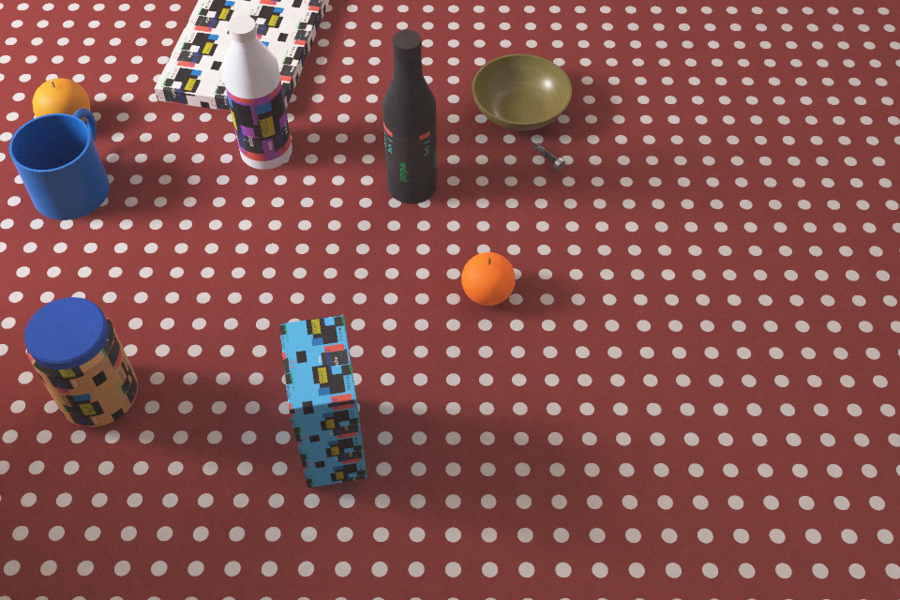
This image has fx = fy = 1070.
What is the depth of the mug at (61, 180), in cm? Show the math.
Physical size ~ 12.5 cm
Edges: (47, 114), (70, 218)
Apparent size = sqrt((70 - 47)**2 + (218 - 114)**2) = 107 px
Depth = focal length * physical size / apparent size = 1070 * 12.5 / 107 = 125.0 cm
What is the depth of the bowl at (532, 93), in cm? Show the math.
Physical size ~ 12.4 cm
Edges: (473, 85), (569, 99)
Apparent size = sqrt((569 - 473)**2 + (99 - 85)**2) = 97 px
Depth = focal length * physical size / apparent size = 1070 * 12.4 / 97 = 136.8 cm
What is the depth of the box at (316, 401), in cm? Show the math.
Physical size ~ 5.9 cm
Edges: (289, 406), (355, 396)
Apparent size = sqrt((355 - 289)**2 + (406 - 396)**2) = 67 px
Depth = focal length * physical size / apparent size = 1070 * 5.9 / 67 = 94.2 cm
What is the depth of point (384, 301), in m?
1.21
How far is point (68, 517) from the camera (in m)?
1.06
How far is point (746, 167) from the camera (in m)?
1.33
